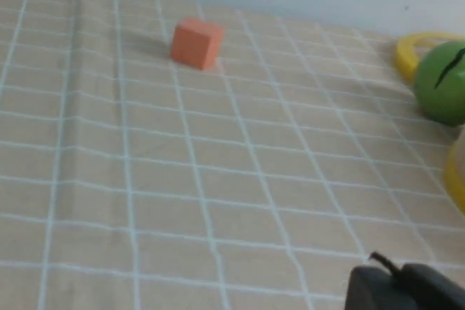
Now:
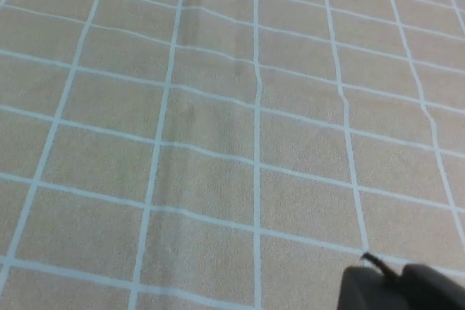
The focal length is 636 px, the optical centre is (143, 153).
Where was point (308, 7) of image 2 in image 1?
[176, 167]
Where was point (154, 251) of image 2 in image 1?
out of view
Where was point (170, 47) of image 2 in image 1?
[47, 225]
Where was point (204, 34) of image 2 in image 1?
[79, 207]
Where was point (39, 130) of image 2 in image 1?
out of view
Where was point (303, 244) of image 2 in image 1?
out of view
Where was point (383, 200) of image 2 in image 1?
out of view
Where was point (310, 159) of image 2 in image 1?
out of view
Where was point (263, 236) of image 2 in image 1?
out of view
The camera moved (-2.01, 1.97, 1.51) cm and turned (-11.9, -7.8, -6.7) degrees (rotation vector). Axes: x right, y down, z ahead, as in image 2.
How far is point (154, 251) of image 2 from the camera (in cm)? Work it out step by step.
In image 1: out of view, so can't triangulate
Estimated depth ≈ 25.3 cm
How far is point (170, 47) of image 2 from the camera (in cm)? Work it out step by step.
In image 1: (47, 225)
Lens distortion: small
Without the rotation = (47, 225) rotated by (11.9, 7.8, 6.7) degrees = (135, 86)
Disparity in y = 86 - 47 = 39 px
Pixels from centre = 86 - 153 = -67 px
Depth = (focal length * move down - pixels from centre * move ahead) / disparity = (636 * 1.97 - (-67) * 1.51) / 39 = (1252.92 - (-101.17)) / 39 = 1354.09 / 39 = 34.7 cm
